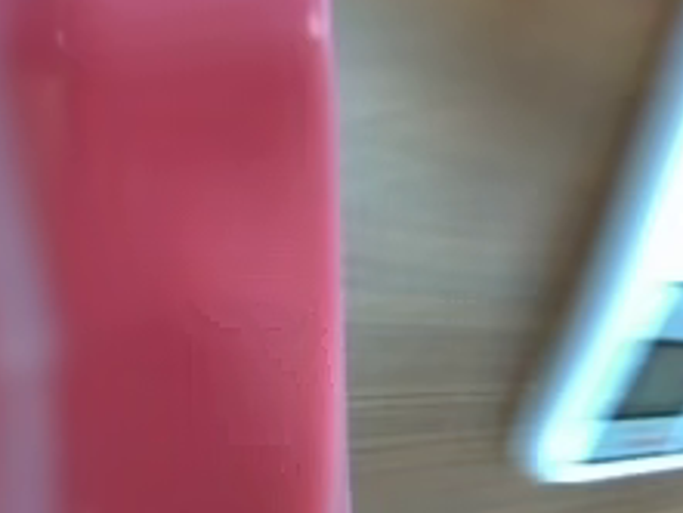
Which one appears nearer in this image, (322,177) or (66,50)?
(66,50)

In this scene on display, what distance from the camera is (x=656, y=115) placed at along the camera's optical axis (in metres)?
0.245

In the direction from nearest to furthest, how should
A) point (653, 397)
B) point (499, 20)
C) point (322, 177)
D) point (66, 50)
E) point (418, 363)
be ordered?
1. point (66, 50)
2. point (322, 177)
3. point (499, 20)
4. point (418, 363)
5. point (653, 397)

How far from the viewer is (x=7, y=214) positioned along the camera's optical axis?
0.134 metres

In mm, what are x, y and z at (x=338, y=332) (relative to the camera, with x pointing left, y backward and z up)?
(0, -193, -15)

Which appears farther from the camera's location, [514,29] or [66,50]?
[514,29]

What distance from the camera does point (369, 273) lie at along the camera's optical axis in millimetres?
197

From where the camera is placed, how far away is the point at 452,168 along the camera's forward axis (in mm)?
203

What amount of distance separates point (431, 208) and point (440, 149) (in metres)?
0.012

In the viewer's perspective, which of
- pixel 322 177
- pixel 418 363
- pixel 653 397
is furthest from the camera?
pixel 653 397

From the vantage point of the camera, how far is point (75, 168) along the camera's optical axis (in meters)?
0.138

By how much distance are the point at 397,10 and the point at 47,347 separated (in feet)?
0.278

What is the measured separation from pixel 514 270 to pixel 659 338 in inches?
1.81

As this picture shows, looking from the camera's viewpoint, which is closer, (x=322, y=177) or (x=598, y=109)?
(x=322, y=177)

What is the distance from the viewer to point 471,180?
20.8 cm

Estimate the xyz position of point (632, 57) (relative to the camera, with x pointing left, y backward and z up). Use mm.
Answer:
(-67, -231, 46)

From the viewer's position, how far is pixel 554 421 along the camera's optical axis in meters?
0.249

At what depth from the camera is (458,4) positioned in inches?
7.40

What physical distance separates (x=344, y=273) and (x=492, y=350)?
0.059 metres

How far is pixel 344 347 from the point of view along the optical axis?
0.199 meters

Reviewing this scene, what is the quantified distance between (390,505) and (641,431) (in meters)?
0.078

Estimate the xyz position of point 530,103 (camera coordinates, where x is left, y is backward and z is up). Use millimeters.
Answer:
(-40, -213, 32)

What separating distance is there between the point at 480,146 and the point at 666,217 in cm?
5.6
